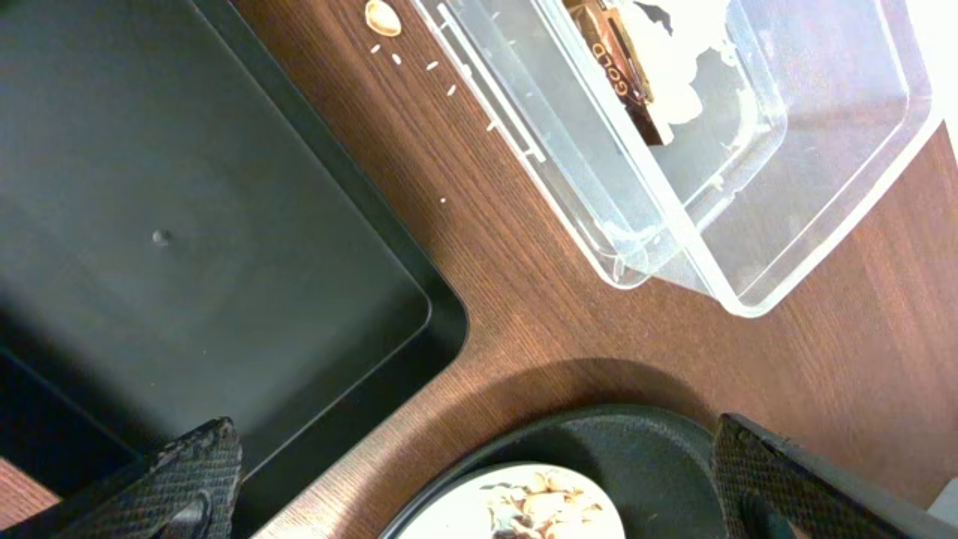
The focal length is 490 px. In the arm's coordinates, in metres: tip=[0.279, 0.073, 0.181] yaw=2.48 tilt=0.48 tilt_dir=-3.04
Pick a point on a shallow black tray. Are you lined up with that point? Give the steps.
Shallow black tray: pixel (225, 289)
Going straight down, the gripper lands at: (358, 288)
Gap right in the picture ≈ -0.067 m
Gap up in the picture ≈ 0.002 m
Picture right, in the arm's axes = (cos(yaw), sin(yaw)) = (cos(2.48), sin(2.48)) = (-0.789, 0.614)
Picture up, in the arm's axes = (-sin(yaw), cos(yaw)) = (-0.614, -0.789)
Move = gap right * picture right + gap up * picture up = -0.067 * (-0.789, 0.614) + 0.002 * (-0.614, -0.789) = (0.052, -0.043) m
New position = tip + move = (0.279, 0.073) + (0.052, -0.043) = (0.331, 0.030) m
Length of the move = sqrt(0.052^2 + (-0.043)^2) = 0.067 m
Lined up (within 0.02 m)? 0.067 >= 0.02, so no
